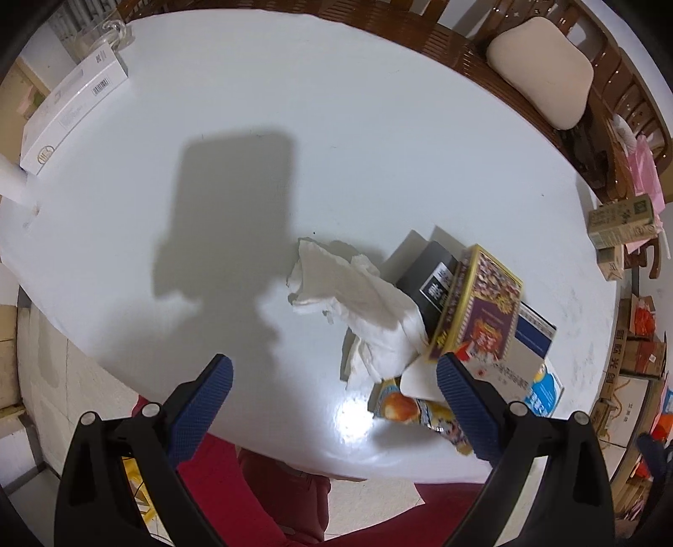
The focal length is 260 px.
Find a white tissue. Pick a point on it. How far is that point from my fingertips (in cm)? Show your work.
Where the fingertips would meet: at (333, 350), depth ≈ 13.1 cm
White tissue: at (384, 319), depth ≈ 14.8 cm
Forward = object depth − fingertip depth = 14.8 − 13.1 = 1.7 cm
Right of the fingertips ≈ 2.9 cm
Down from the fingertips ≈ -1.3 cm
Distance = √(forward² + right² + down²) = √(1.7² + 2.9² + (-1.3)²) = 3.6 cm
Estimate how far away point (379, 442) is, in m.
0.18
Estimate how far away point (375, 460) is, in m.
0.18
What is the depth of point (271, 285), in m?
0.18
